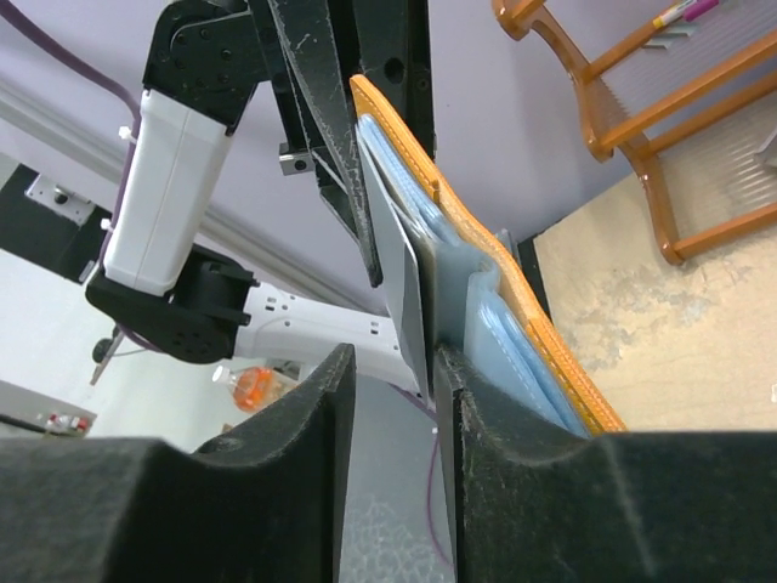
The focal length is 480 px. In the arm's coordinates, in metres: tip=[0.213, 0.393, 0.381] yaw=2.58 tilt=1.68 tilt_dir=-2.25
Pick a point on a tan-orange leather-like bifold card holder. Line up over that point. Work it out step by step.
Tan-orange leather-like bifold card holder: at (586, 400)
Spot straight below the gripper: right of the image
Error right in the image ≈ 0.048 m (as if seen from straight overhead; perspective puts the point's pixel left of the landing spot)
Error up in the image ≈ -0.041 m
Image right, in the arm's axes = (cos(yaw), sin(yaw)) = (cos(2.58), sin(2.58)) = (-0.846, 0.533)
Image up, in the arm's axes = (-sin(yaw), cos(yaw)) = (-0.533, -0.846)
Move = error right * image right + error up * image up = 0.048 * (-0.846, 0.533) + (-0.041) * (-0.533, -0.846) = (-0.019, 0.060) m
Goal = tip + move = (0.213, 0.393) + (-0.019, 0.060) = (0.194, 0.453) m
Length of the move = sqrt((-0.019)^2 + 0.060^2) = 0.063 m
Lined up before the move (within 0.02 m)? 0.063 >= 0.02, so no
